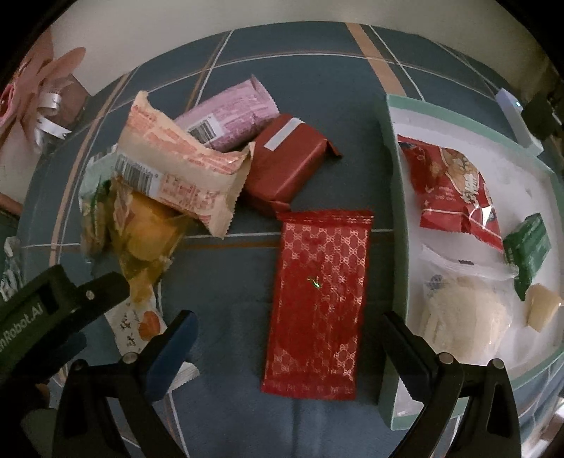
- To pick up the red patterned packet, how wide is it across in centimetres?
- 5.4 centimetres
